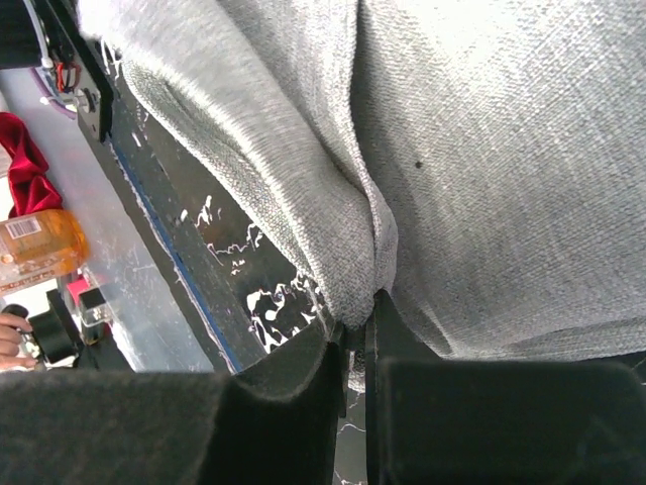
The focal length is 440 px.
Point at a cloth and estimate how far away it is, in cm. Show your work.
Position in the image: (34, 194)
Edges: (14, 115), (36, 212)
Span in the image = √((36 − 14)² + (212 − 115)²) = 99 px
Physical span ≈ 14.1 cm
Distance = focal length × physical span ÷ span in the image = 440 × 14.1 ÷ 99 = 62.7 cm
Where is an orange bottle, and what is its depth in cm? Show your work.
Position in the image: (14, 253)
Edges: (8, 221), (25, 287)
Span in the image = √((25 − 8)² + (287 − 221)²) = 68 px
Physical span ≈ 9.2 cm
Distance = focal length × physical span ÷ span in the image = 440 × 9.2 ÷ 68 = 59.5 cm
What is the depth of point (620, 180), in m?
0.096
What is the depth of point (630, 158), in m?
0.094
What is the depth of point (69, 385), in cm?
3.3
